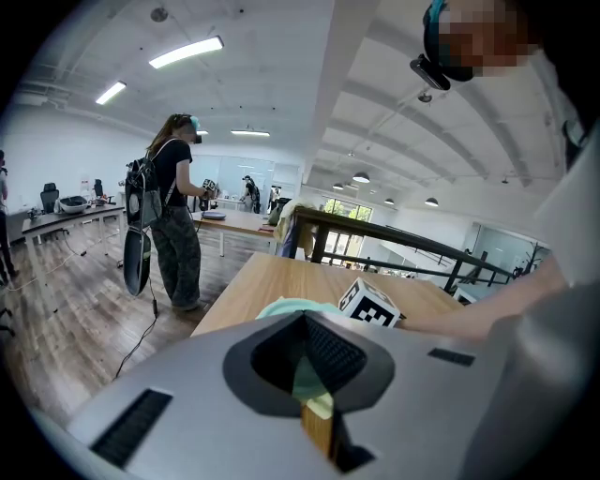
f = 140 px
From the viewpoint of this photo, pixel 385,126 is 2.66m away.
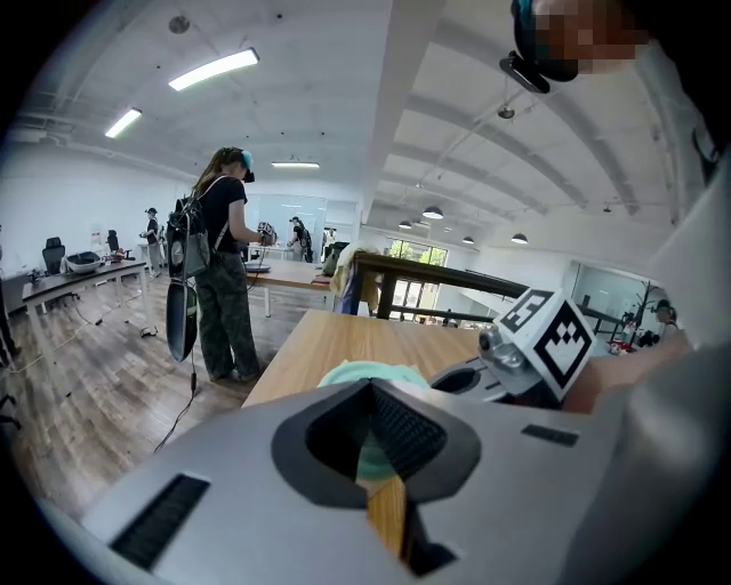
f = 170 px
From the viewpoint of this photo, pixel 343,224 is 5.04m away.
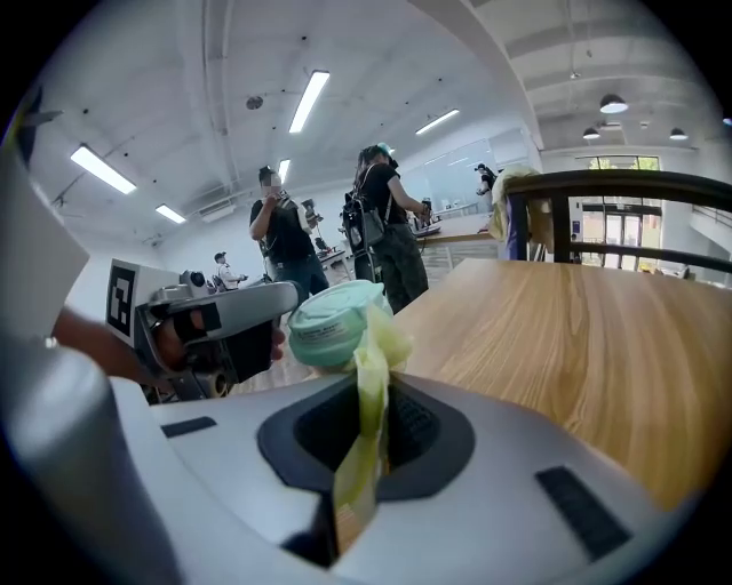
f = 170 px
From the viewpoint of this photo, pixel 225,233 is 3.68m away.
